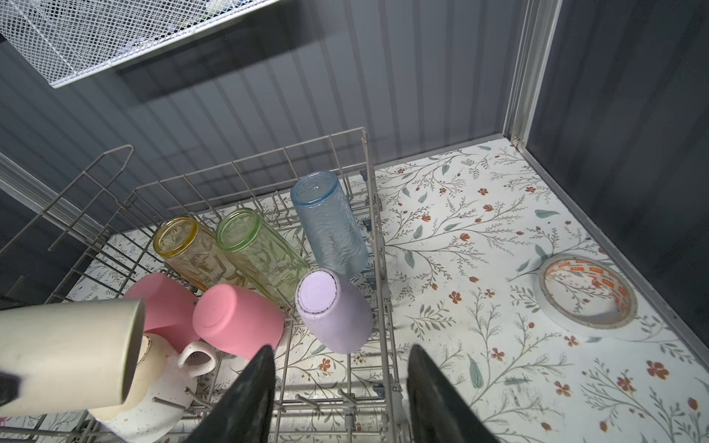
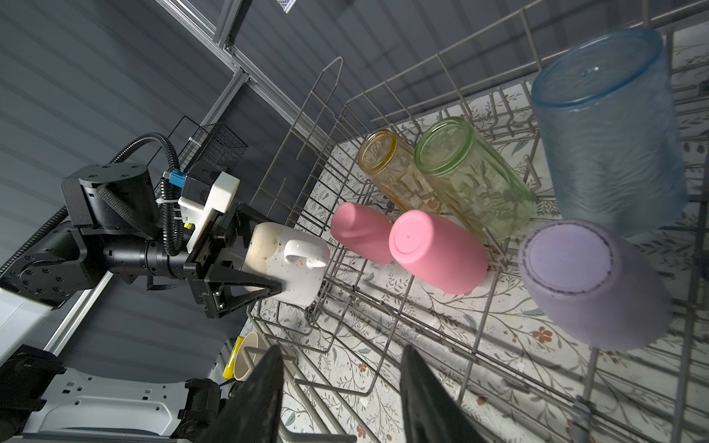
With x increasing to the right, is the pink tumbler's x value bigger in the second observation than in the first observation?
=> yes
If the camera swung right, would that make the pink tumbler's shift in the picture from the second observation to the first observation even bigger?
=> yes
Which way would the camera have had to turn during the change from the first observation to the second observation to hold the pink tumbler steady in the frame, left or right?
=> right
